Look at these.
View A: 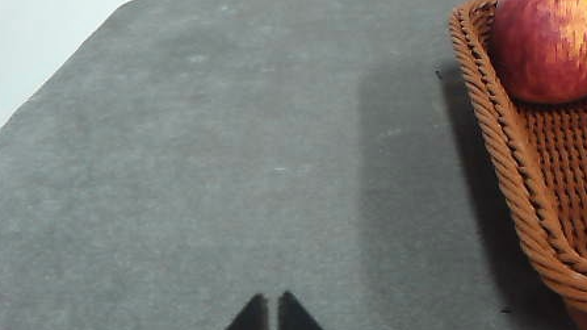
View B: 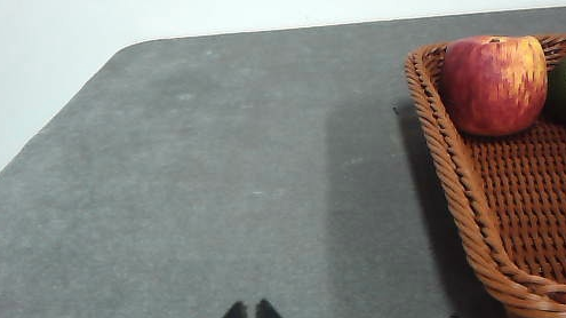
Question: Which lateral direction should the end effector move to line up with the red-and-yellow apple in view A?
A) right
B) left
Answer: A

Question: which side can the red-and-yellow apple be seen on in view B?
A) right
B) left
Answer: A

